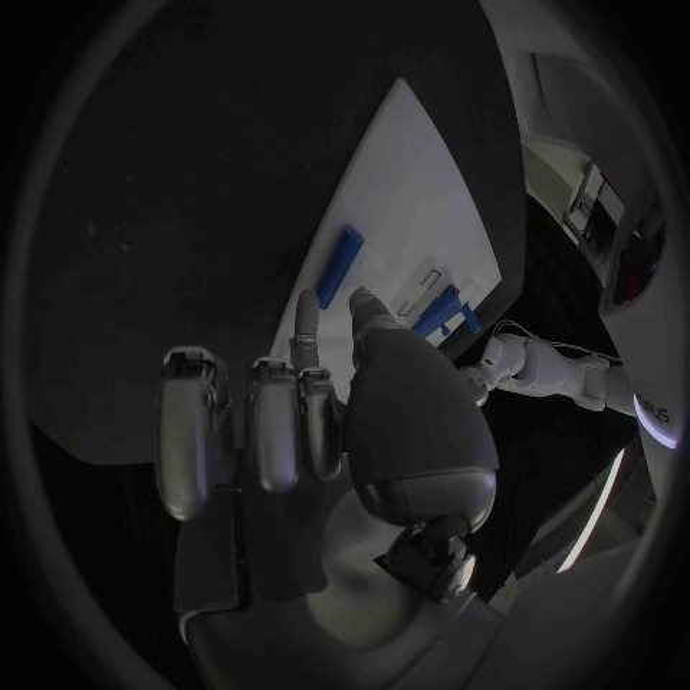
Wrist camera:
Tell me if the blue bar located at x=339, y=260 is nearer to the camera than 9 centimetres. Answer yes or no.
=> No
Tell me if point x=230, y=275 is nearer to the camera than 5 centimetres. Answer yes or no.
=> No
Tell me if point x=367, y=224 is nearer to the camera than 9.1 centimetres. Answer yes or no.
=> No
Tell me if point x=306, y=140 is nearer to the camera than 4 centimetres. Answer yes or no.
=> No
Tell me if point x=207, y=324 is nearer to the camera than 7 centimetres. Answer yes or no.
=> No
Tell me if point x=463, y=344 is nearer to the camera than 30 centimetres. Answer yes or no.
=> No
